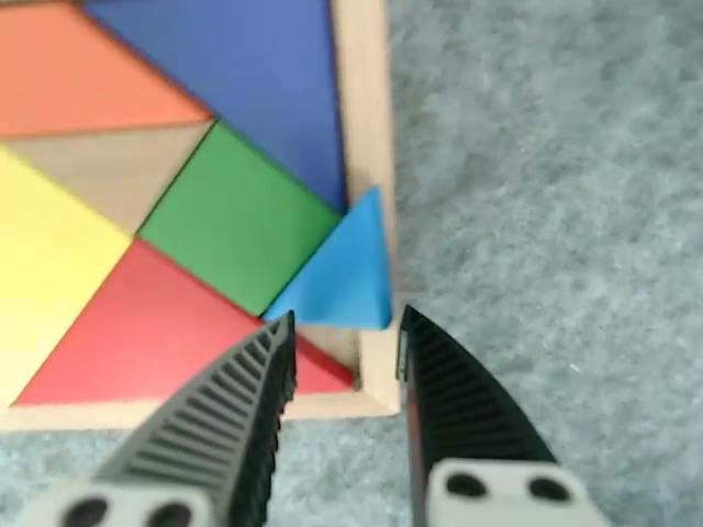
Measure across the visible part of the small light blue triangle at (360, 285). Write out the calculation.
Real span ~ 2.5 cm
Edge pixels: (317, 250), (391, 310)
Span in pixels = sqrt((391 - 317)**2 + (310 - 250)**2) = 95 px
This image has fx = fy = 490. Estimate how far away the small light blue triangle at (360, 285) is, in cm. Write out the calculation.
Distance from the camera = focal length * real span / span in pixels = 490 * 2.5 / 95 = 12.9 cm
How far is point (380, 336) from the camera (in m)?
0.138
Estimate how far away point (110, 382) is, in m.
0.147
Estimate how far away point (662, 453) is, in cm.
16.2
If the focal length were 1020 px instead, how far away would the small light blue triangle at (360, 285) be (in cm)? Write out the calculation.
Distance from the camera = focal length * real span / span in pixels = 1020 * 2.5 / 95 = 26.8 cm
